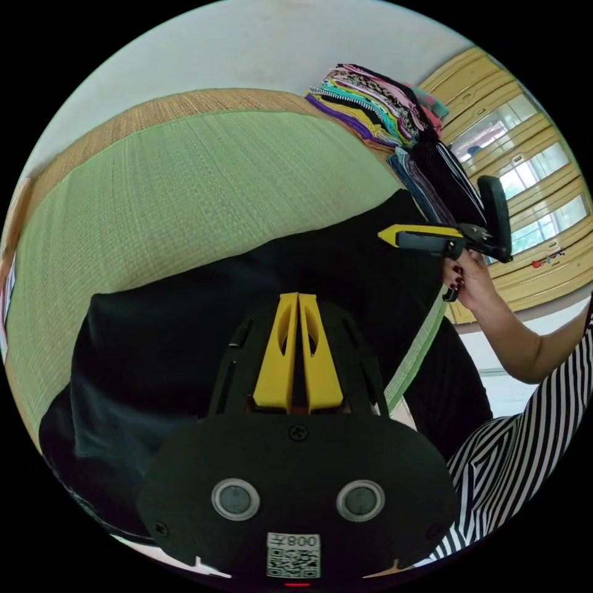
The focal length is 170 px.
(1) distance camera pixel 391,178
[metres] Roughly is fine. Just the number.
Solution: 0.46
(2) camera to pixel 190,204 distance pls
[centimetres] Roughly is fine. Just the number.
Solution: 19
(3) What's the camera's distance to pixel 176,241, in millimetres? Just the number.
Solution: 178
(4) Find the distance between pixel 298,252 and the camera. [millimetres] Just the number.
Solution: 223
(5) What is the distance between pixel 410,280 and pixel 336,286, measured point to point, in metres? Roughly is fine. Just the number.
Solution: 0.19
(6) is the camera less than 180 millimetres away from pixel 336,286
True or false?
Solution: False.
